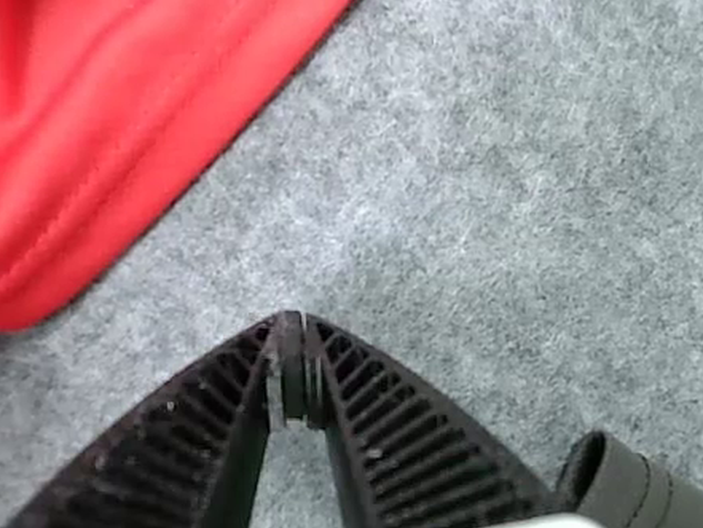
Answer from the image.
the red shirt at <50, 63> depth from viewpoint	5.6 in
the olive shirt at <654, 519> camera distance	6.5 in
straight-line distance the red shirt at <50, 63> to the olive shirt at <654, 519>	6.3 in
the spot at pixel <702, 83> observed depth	7.0 in
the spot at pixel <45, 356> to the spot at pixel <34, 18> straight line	2.7 in
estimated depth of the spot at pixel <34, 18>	5.6 in
